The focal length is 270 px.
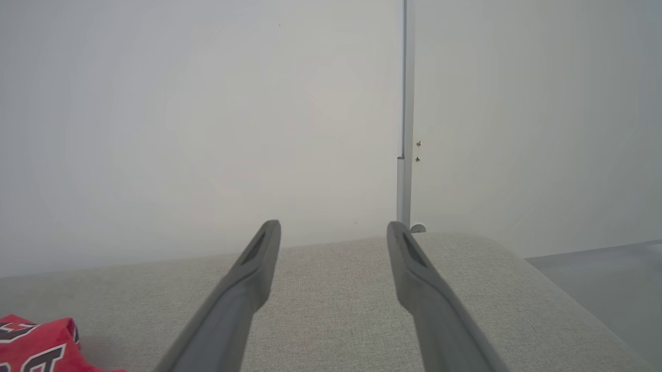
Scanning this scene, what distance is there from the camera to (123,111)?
494mm

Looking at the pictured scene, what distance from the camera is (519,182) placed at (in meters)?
0.70

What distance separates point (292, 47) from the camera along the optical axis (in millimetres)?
506

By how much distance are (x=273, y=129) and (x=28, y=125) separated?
1.498ft

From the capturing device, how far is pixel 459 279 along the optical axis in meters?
0.36

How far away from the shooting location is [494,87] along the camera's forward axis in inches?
23.87

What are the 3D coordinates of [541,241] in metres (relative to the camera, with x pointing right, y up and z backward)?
(0.617, -0.164, -0.786)

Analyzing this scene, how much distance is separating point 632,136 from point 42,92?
136.3 centimetres

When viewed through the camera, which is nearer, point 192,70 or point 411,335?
point 411,335

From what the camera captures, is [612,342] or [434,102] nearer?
[612,342]

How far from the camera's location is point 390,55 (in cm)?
53.7

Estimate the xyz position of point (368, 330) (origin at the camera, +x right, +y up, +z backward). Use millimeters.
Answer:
(40, -151, -286)

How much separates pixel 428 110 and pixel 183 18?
1.683ft

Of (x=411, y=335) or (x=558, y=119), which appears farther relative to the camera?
(x=558, y=119)

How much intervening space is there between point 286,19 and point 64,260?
2.276 feet

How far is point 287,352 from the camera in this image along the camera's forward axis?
0.27 metres

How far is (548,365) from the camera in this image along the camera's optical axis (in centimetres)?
24.4

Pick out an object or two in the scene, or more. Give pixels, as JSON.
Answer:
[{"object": "garment", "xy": [30, 351]}]
